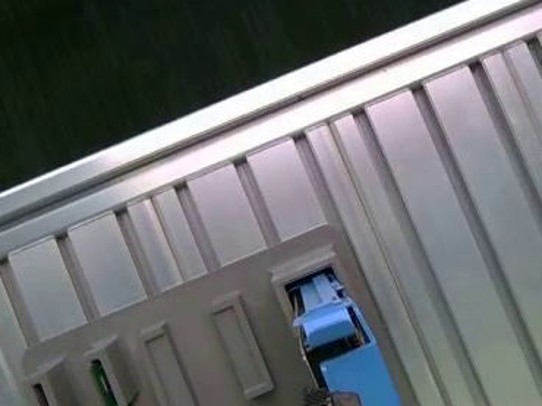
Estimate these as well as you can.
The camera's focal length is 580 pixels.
The fixture at 194,345 has a depth from the camera of 35 cm.
Looking through the camera, point 336,220 is about 36 cm away.
Seen from the camera, point 372,208 lies at a depth of 36 cm.
Measured from the camera, point 302,78 is 36 cm away.
